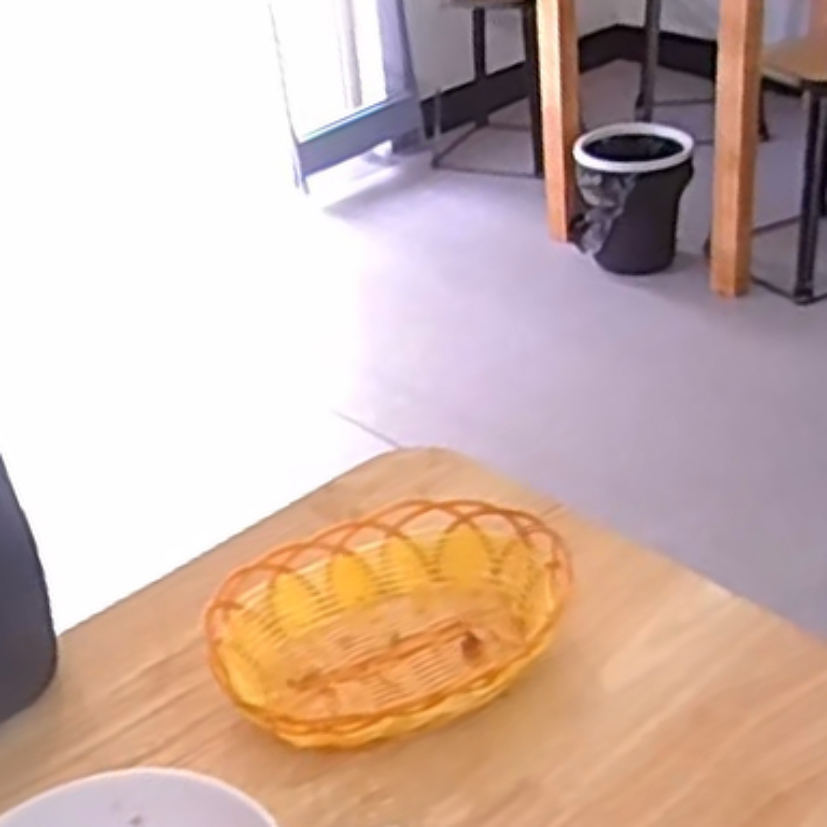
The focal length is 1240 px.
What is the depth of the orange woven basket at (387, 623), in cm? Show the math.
Opposite edges: (214, 676), (569, 558)
Physical size ≈ 19.1 cm
Apparent size = √((569 − 214)² + (676 − 558)²) = 374 px
Distance from the camera = focal length × physical size / apparent size = 1240 × 19.1 / 374 = 63.3 cm
